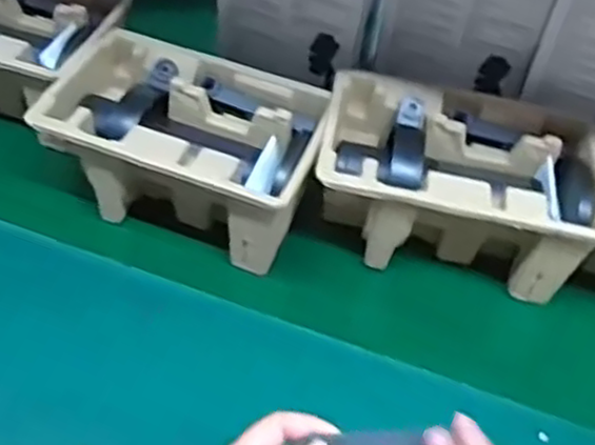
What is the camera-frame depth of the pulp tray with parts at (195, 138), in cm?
64.0
